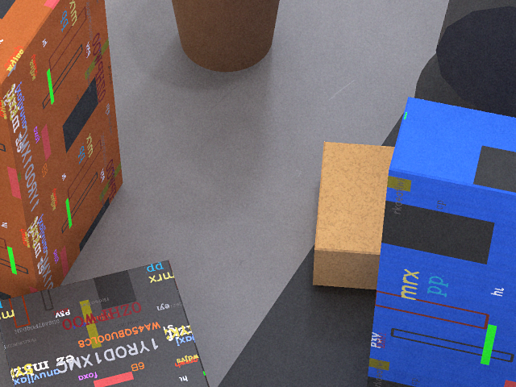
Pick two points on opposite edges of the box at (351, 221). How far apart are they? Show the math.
True span: about 7.3 cm
Opposite edges: (346, 286), (359, 144)
Span in pixels = sqrt((359 - 346)^2 + (286 - 144)^2) = 143 px
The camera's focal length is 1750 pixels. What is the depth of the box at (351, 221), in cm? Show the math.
Depth = focal length * true span / span in pixels = 1750 * 7.3 / 143 = 89.3 cm
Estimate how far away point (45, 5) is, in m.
0.747
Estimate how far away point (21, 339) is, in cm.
82.0
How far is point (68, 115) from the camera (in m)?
0.806
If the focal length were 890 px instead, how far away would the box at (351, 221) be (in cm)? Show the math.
Depth = focal length * true span / span in pixels = 890 * 7.3 / 143 = 45.4 cm
